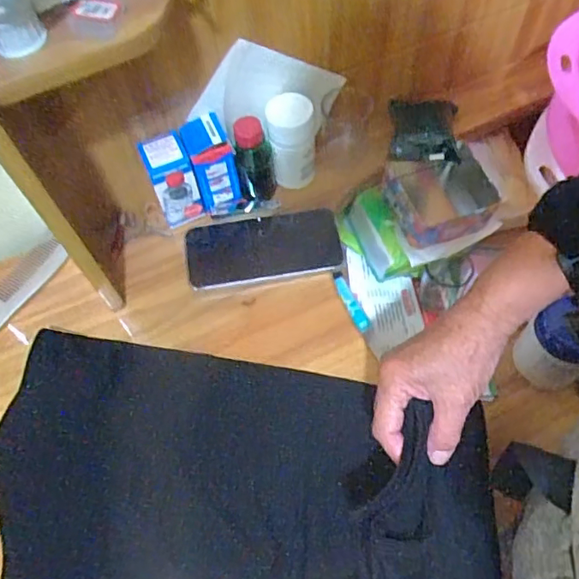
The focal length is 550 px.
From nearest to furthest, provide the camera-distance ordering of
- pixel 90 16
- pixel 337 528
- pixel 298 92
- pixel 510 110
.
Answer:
pixel 90 16 < pixel 337 528 < pixel 298 92 < pixel 510 110

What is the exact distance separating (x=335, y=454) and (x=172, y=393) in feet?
0.53

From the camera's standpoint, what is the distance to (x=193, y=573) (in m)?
0.46

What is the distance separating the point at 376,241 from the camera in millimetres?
619

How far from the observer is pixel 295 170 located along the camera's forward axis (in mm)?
612

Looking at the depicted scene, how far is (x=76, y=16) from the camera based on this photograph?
34.3 cm

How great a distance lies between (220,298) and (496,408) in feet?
1.05

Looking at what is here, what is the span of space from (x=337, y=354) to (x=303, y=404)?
5.7 cm

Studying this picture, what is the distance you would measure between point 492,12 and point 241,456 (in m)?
0.56

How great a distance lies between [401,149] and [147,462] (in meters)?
0.40

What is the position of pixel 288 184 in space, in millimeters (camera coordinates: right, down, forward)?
(-1, -118, 623)

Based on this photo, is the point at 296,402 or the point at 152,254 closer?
the point at 296,402

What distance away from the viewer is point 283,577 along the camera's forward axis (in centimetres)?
44.5

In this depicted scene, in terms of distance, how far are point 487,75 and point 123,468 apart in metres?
0.62

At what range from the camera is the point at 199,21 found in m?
0.46

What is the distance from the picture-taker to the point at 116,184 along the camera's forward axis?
1.877 ft

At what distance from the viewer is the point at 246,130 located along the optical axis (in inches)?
21.34

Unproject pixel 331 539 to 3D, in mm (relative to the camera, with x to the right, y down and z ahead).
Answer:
(34, 204, 452)

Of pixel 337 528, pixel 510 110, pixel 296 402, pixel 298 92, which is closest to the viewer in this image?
pixel 337 528

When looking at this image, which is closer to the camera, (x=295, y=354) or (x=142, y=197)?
(x=295, y=354)

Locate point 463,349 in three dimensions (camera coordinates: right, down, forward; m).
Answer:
(0.122, 0.042, 0.388)

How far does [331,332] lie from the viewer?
0.54 meters

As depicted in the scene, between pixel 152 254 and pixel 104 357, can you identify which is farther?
pixel 152 254
